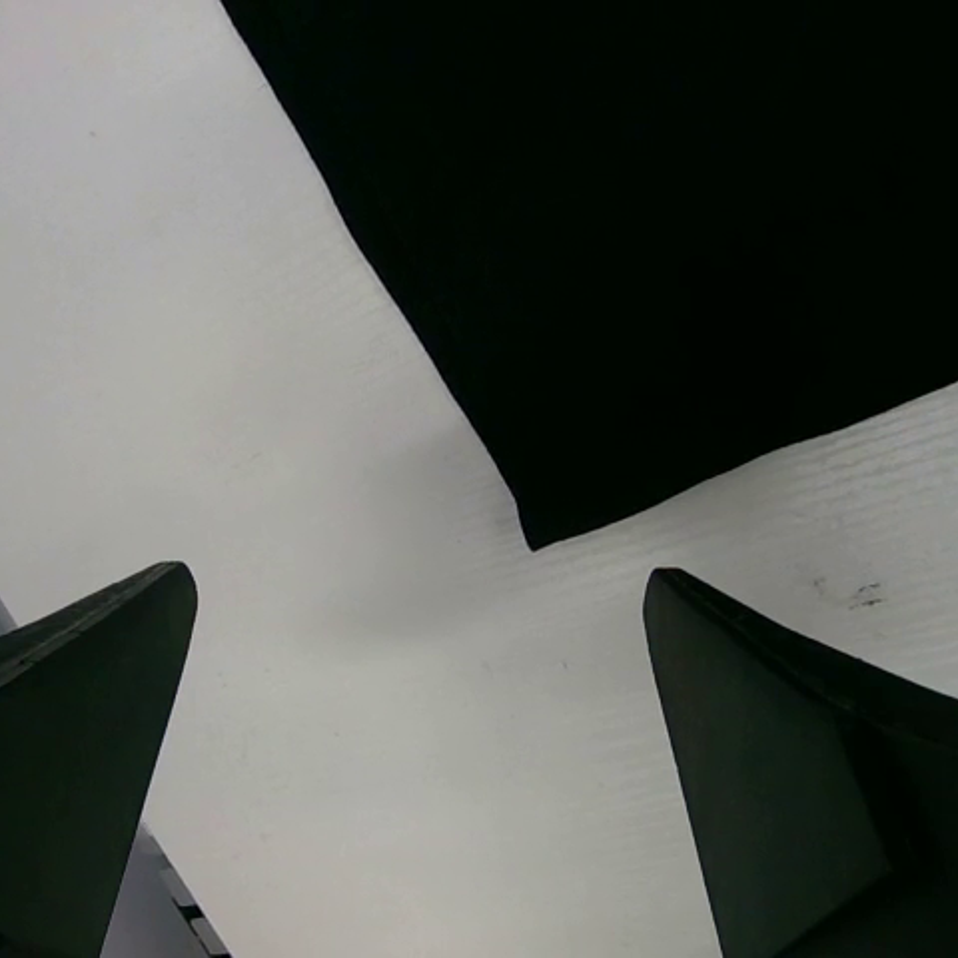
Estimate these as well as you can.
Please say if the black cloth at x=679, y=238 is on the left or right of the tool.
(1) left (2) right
2
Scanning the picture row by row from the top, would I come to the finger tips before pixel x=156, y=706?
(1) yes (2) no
1
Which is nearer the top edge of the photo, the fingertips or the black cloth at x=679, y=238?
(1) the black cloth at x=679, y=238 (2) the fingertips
1
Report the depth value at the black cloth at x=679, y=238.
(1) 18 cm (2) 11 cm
1
